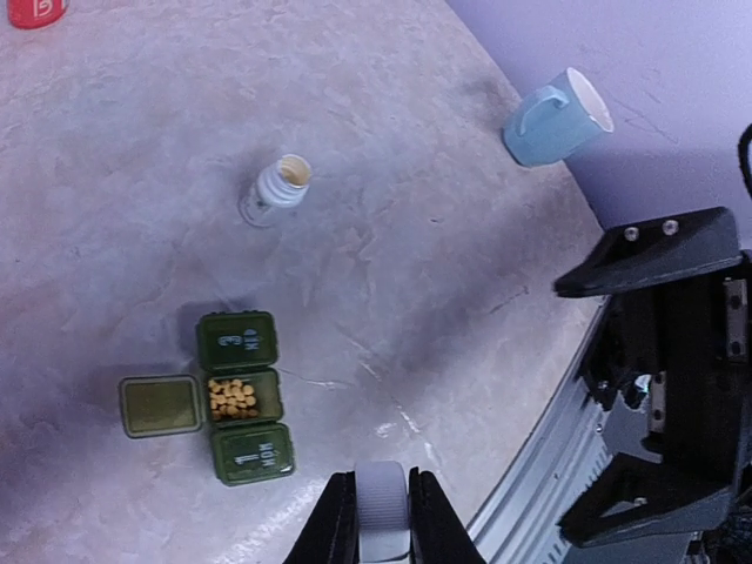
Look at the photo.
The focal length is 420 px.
- estimated width of the small white bottle at (277, 190): 1 inch.
- depth at the pale blue mug at (565, 114): 14 inches.
- the small white bottle at (277, 190) distance from viewpoint: 9 inches.
